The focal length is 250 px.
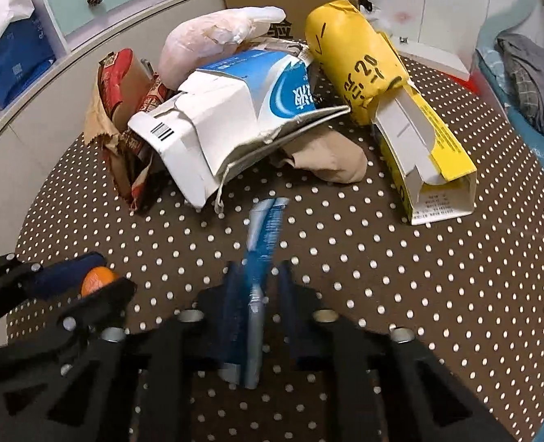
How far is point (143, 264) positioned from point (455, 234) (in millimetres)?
201

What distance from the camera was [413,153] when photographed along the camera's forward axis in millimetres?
135

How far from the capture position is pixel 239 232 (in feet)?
0.49

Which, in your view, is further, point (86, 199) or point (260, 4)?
point (260, 4)

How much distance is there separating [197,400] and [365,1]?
1.54 meters

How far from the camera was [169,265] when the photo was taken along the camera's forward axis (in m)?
0.14

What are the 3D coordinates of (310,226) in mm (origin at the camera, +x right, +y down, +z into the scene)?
(23, 3, 147)

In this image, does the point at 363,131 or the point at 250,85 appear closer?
the point at 250,85

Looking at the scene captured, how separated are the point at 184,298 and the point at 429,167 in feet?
0.52

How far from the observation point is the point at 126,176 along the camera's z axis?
0.416 feet

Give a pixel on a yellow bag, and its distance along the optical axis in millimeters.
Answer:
[355, 60], 136 millimeters

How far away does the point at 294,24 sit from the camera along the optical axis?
2.348 ft

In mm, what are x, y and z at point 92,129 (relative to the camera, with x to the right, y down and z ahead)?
(-94, -47, 101)

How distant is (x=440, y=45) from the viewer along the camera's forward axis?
96.4 centimetres

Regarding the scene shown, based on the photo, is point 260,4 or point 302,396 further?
point 260,4

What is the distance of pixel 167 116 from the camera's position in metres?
0.11

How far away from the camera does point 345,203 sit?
15.2 cm

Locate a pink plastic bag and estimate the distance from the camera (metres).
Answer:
(212, 40), 0.118 metres

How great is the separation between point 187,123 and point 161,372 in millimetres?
99
